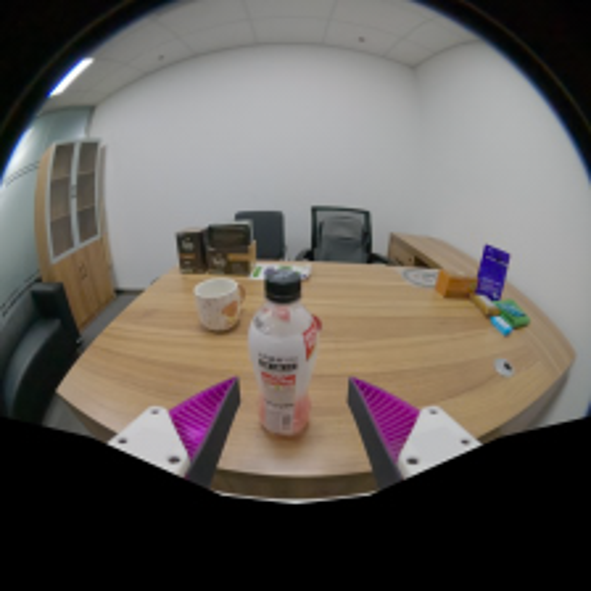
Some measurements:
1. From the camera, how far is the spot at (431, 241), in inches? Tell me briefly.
The z-distance from the camera to the spot at (431, 241) is 56.6 in.
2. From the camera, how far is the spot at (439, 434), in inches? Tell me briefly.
The z-distance from the camera to the spot at (439, 434) is 2.8 in.
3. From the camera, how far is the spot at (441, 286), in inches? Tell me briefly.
The z-distance from the camera to the spot at (441, 286) is 25.3 in.
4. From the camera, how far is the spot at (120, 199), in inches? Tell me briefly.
The z-distance from the camera to the spot at (120, 199) is 66.1 in.
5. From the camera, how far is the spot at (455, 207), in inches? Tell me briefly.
The z-distance from the camera to the spot at (455, 207) is 51.9 in.
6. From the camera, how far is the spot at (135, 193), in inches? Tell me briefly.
The z-distance from the camera to the spot at (135, 193) is 66.1 in.
